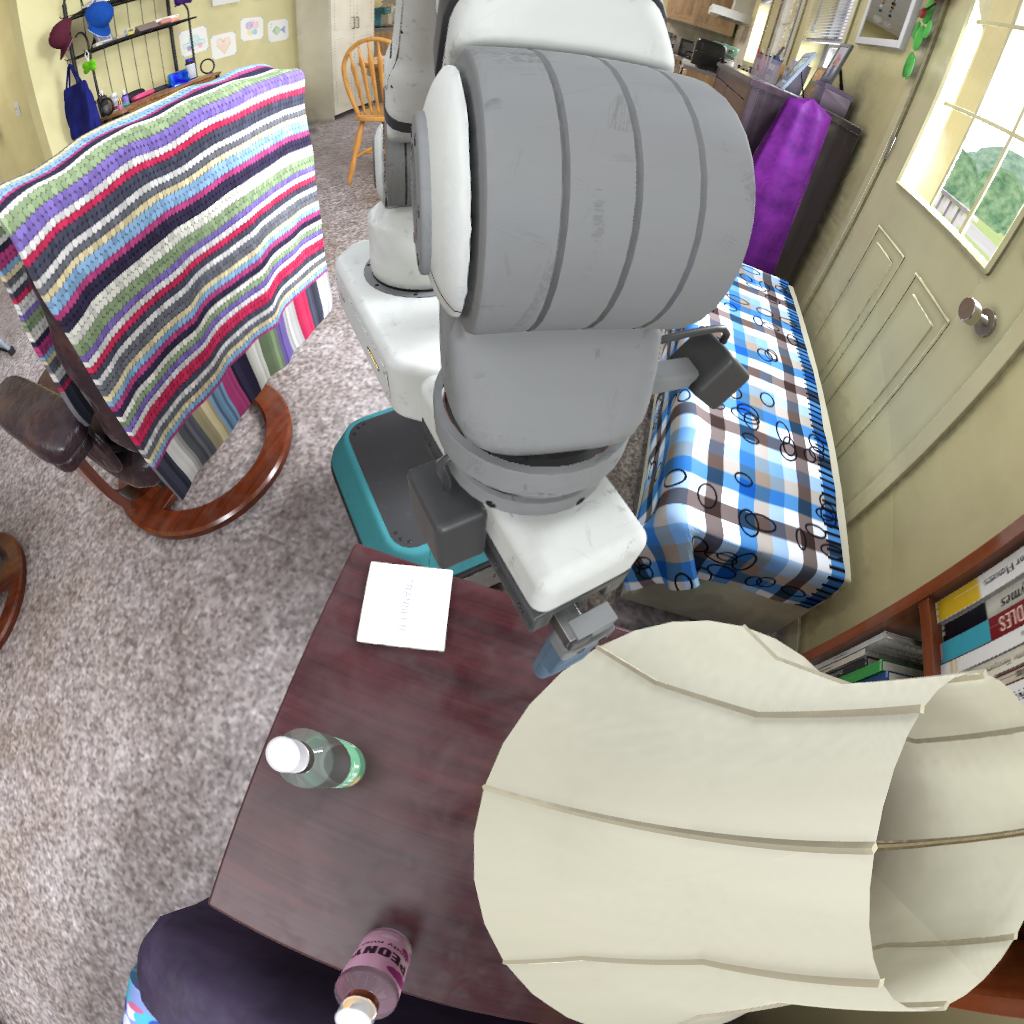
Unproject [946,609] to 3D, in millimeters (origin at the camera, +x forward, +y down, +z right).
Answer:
(396, 113, 505)

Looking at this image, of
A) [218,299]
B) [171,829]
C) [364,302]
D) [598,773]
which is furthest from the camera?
[171,829]

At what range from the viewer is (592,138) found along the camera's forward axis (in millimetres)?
66

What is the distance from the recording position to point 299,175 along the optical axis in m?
0.70

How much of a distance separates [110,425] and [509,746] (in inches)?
34.40

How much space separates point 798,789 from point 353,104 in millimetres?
3144

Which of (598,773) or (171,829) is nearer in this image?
(598,773)

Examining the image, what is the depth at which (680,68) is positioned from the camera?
380.6 centimetres

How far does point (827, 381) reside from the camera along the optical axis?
1.26 meters

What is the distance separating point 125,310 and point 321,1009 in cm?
91.3

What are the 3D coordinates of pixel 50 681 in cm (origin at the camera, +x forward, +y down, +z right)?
(84.4, 46.6, -127.0)

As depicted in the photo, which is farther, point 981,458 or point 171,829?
point 171,829

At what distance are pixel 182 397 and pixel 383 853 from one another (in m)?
0.75

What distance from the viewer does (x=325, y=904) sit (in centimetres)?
33.9

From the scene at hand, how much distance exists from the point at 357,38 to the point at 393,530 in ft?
16.54

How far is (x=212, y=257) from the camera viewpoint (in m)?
0.62

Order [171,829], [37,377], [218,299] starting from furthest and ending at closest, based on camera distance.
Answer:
1. [37,377]
2. [171,829]
3. [218,299]

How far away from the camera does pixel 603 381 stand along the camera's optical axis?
131mm

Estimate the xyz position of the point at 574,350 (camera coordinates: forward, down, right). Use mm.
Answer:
(124, -43, 17)

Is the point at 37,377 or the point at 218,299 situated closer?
the point at 218,299

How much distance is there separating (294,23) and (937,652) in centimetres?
549.5

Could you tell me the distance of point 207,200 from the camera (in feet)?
1.77

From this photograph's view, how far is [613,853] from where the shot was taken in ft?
0.63
